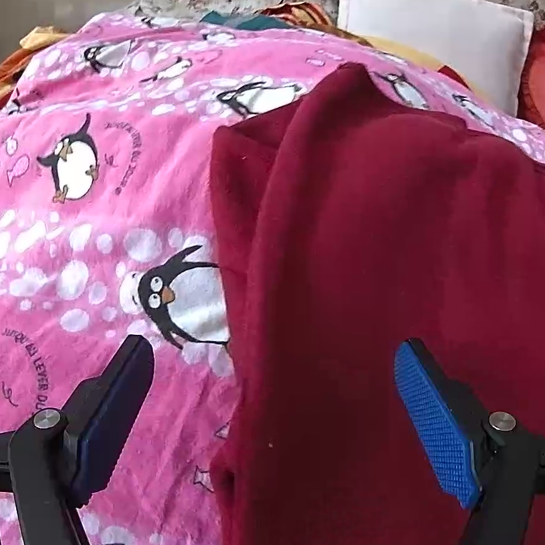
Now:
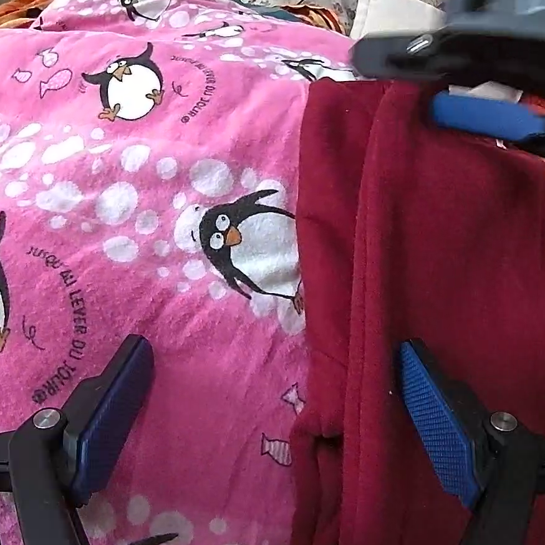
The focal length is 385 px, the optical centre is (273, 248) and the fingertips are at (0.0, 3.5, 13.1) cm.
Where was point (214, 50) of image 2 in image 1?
[147, 104]
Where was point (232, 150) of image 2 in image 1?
[155, 215]
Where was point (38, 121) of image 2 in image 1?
[13, 208]
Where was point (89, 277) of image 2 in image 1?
[47, 347]
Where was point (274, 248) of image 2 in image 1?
[206, 299]
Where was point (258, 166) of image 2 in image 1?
[182, 223]
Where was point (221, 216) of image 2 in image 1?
[154, 278]
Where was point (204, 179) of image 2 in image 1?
[136, 247]
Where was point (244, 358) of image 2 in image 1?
[178, 401]
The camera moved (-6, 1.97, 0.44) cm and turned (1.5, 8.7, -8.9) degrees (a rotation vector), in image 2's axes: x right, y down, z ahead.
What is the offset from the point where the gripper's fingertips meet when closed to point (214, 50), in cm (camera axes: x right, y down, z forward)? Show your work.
Same point in image 1: (147, 104)
Lens distortion: large, but it has little effect on this depth
With the camera's turn undone = (147, 104) rotated by (-1.5, -8.7, 8.9) degrees = (105, 84)
Disparity in x = 105 − 214 = -109 px
Pixels from centre = 105 − 273 = -168 px
Depth = (focal length × move right − pixels from centre × move ahead) / disparity = (385 × (-6) − (-168) × 0.44) / (-109) = (-2310 − (-73.92)) / (-109) = -2236.08 / (-109) = 20.5 cm
Right of the camera ≈ -3.5 cm
Down from the camera ≈ -11.7 cm
From the fingertips = (right, down, depth) − fingertips = (-3.5, -11.7, 20.5) − (0.0, 3.5, 13.1) = (-3.5, -15.2, 7.4) cm
Between the fingers? no
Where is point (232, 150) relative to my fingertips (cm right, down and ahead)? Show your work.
Same point in image 1: (155, 215)
Lens distortion: small
With the camera's turn undone = (155, 215) rotated by (-1.5, -8.7, 8.9) degrees = (94, 200)
Disparity in x = 94 − 232 = -138 px
Pixels from centre = 94 − 273 = -179 px
Depth = (focal length × move right − pixels from centre × move ahead) / disparity = (385 × (-6) − (-179) × 0.44) / (-138) = (-2310 − (-78.76)) / (-138) = -2231.24 / (-138) = 16.2 cm
Right of the camera = (x − centre x) × depth / focal length = (232 − 273) × 16.2 / 385 = -1.7 cm
Down from the camera = (y − centre y) × depth / focal length = (150 − 248) × 16.2 / 385 = -4.1 cm
From the fingertips = (right, down, depth) − fingertips = (-1.7, -4.1, 16.2) − (0.0, 3.5, 13.1) = (-1.7, -7.6, 3.1) cm
Between the fingers? no
